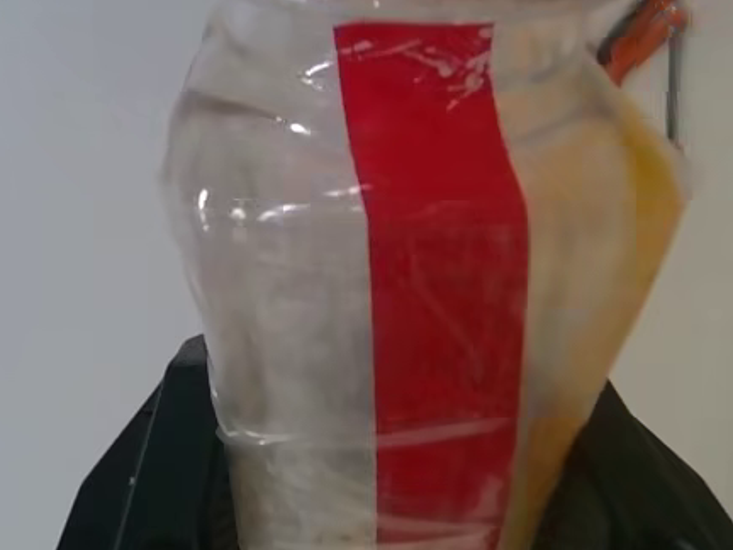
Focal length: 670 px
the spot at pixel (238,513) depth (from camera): 7.2 centimeters
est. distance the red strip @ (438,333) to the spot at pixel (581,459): 2.1 centimeters
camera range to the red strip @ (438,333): 5.9 centimeters
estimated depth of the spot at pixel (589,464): 6.5 centimeters
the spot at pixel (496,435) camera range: 6.4 centimeters
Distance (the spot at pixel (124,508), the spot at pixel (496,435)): 3.5 centimeters
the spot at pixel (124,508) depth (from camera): 6.0 centimeters
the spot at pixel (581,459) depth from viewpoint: 6.6 centimeters
